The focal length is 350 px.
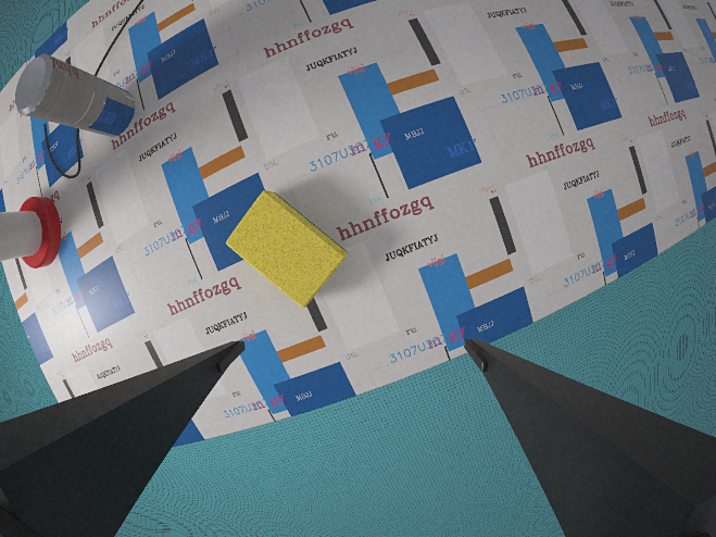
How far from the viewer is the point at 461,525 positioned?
1133 mm

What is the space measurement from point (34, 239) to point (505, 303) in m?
0.530

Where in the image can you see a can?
[73,97]

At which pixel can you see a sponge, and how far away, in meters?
(286, 248), 0.277 meters

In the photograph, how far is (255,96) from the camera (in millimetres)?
288

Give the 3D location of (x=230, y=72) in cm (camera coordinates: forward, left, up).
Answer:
(28.4, 12.5, 19.1)

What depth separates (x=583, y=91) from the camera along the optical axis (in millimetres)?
277

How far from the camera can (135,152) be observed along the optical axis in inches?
11.68

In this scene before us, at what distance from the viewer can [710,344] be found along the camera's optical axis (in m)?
0.999

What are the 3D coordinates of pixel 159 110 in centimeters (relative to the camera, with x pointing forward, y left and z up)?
(29.0, 20.6, 16.3)

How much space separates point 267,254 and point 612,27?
0.468 meters

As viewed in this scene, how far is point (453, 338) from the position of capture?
0.318 metres

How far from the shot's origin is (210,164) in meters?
0.298

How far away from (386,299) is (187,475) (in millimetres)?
1360

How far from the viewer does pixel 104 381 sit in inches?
13.28

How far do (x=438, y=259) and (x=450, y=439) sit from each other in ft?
3.259
